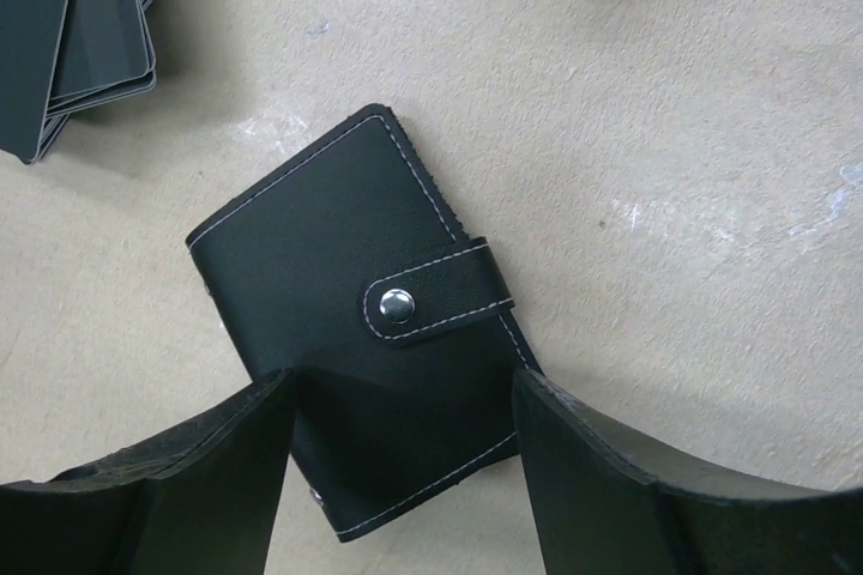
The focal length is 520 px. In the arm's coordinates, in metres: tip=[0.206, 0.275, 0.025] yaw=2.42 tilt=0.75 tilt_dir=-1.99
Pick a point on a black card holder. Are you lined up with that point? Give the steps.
Black card holder: pixel (342, 232)
Where the gripper would land if lowered vertically: (403, 386)
Gap right in the image ≈ -0.017 m
Gap up in the image ≈ 0.044 m
Image right, in the arm's axes = (cos(yaw), sin(yaw)) = (cos(2.42), sin(2.42)) = (-0.751, 0.661)
Image up, in the arm's axes = (-sin(yaw), cos(yaw)) = (-0.661, -0.751)
Move = gap right · image right + gap up · image up = -0.017 · (-0.751, 0.661) + 0.044 · (-0.661, -0.751) = (-0.016, -0.044) m
Goal = tip + move = (0.206, 0.275) + (-0.016, -0.044) = (0.190, 0.231) m
Distance to move = √((-0.016)² + (-0.044)²) = 0.047 m
Lined up (within 0.02 m)? 0.047 ≥ 0.02, so no
